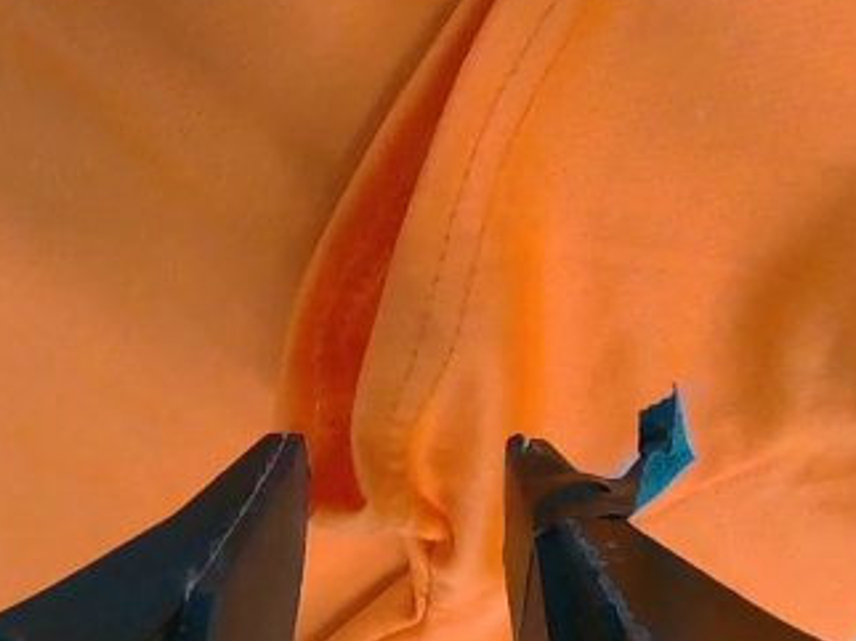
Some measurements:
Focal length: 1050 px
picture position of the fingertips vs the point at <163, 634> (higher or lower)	higher
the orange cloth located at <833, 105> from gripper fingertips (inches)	4
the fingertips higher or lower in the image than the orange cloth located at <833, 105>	lower
